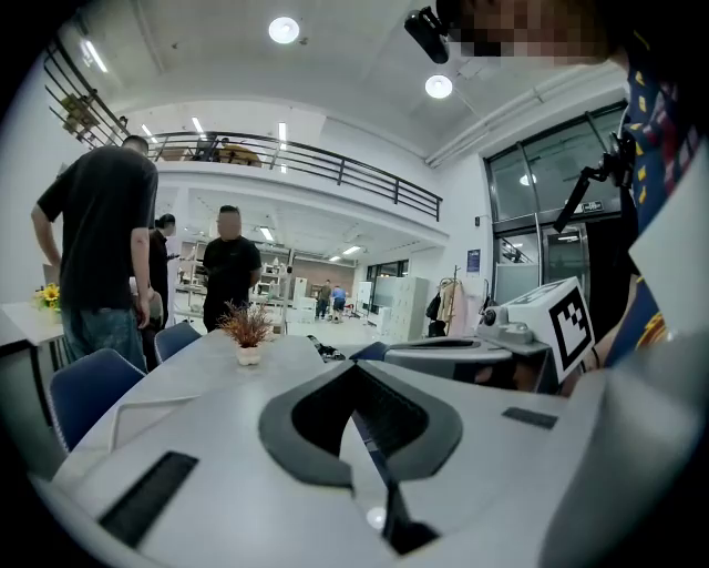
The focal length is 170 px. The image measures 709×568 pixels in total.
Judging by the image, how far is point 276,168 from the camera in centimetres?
244.0

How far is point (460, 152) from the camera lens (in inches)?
111.72

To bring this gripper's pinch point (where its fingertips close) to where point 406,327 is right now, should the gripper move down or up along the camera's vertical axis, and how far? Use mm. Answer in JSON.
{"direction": "down", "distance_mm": 1048}

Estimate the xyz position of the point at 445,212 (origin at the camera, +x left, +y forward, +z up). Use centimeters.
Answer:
(-221.2, 349.4, 163.5)

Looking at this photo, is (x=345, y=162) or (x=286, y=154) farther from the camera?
(x=345, y=162)

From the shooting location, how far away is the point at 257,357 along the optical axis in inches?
24.12

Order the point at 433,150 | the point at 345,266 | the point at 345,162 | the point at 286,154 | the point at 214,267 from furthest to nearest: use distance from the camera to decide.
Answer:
the point at 345,266 > the point at 433,150 > the point at 345,162 > the point at 286,154 > the point at 214,267

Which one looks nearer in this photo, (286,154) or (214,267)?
(214,267)

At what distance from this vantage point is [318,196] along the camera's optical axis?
250.6 centimetres

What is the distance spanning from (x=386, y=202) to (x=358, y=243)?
1.857 m

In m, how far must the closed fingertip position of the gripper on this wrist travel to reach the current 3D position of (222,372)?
0.679

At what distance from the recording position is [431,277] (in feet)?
12.492

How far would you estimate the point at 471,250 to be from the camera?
9.347 feet

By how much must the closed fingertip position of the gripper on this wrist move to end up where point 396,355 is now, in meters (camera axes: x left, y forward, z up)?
(-0.030, 0.025, -0.010)

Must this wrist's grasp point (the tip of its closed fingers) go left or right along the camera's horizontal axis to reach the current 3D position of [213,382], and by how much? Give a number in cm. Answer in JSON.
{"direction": "left", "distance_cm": 47.0}

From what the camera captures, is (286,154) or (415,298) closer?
(286,154)

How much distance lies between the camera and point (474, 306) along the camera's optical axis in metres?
2.611

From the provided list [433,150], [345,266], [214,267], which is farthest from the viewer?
[345,266]

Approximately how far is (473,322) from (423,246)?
2.160m

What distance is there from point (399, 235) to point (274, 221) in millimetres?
2788

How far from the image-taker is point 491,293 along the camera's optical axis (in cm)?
256.1

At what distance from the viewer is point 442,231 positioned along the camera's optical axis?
3375 mm

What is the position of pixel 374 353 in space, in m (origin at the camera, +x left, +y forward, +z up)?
(-0.125, 0.868, -0.391)

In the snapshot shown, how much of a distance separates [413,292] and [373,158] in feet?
10.240

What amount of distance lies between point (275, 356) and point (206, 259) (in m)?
1.064

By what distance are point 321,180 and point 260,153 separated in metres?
1.278

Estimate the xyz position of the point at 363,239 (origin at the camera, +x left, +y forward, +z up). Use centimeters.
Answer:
(-31.5, 437.5, 113.6)
